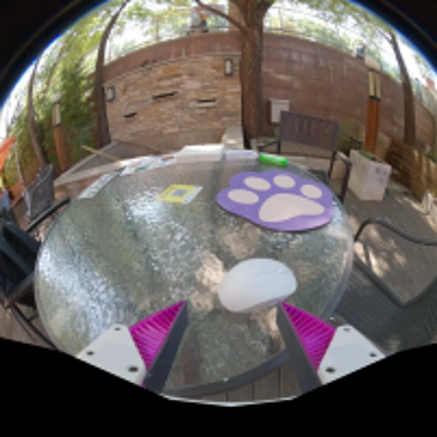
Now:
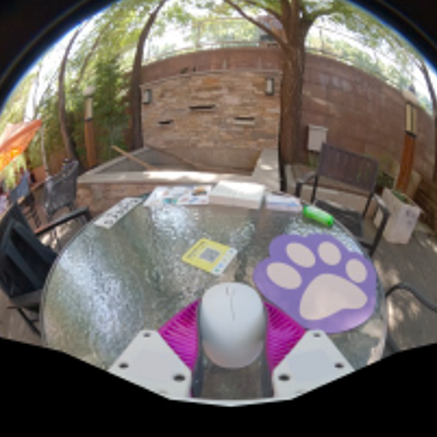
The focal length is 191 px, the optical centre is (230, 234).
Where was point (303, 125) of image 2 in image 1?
[264, 99]
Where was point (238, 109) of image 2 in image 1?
[199, 93]
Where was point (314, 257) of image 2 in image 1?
[269, 184]
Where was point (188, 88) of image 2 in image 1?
[149, 79]
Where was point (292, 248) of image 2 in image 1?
[250, 180]
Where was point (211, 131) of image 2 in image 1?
[175, 117]
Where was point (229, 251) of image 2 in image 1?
[195, 188]
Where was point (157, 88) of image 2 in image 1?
[120, 83]
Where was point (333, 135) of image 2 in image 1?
[296, 107]
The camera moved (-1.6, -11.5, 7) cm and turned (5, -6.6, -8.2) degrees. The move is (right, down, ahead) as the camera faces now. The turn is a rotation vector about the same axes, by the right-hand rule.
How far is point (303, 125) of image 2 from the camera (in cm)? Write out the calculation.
In image 1: (264, 99)
Lens distortion: too large to triangulate
Depth ≈ 269.4 cm
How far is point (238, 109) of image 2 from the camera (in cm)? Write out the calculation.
In image 1: (199, 93)
Lens distortion: too large to triangulate
Depth ≈ 265.8 cm
